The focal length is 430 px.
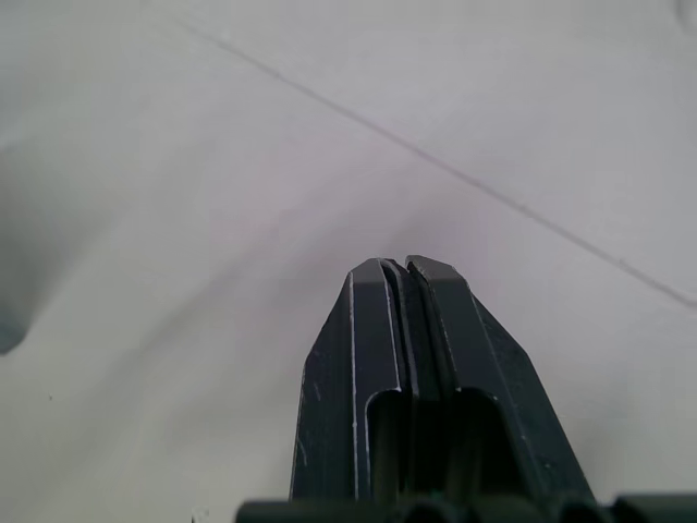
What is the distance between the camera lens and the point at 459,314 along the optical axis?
6.7cm

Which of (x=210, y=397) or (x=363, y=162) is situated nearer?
(x=210, y=397)

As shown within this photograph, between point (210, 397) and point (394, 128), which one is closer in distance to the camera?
point (210, 397)

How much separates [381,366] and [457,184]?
0.454 ft

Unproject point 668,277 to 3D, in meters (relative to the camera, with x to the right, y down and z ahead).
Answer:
(0.122, 0.007, 0.160)

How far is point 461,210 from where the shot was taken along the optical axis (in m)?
0.175

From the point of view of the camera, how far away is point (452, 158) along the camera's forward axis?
0.629ft

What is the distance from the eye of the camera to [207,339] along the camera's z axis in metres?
0.141

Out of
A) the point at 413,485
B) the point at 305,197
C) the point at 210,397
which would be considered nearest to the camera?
the point at 413,485

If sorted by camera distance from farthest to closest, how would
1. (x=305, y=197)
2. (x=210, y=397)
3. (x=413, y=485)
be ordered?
(x=305, y=197), (x=210, y=397), (x=413, y=485)

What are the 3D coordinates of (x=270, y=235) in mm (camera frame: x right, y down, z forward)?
(-31, -9, 167)

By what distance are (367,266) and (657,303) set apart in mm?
132

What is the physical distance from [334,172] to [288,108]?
0.049 metres

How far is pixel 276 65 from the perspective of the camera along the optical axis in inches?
8.92

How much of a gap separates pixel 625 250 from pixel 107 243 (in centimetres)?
20.2

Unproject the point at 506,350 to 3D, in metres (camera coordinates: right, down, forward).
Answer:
(0.024, 0.014, 0.065)

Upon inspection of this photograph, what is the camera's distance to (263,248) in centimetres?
16.3

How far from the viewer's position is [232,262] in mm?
160

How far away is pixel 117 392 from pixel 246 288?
2.05 inches

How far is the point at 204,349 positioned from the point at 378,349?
9.4cm

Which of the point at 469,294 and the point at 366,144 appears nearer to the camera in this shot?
the point at 469,294

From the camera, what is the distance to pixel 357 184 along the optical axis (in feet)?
0.597

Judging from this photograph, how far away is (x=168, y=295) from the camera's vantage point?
5.93 inches
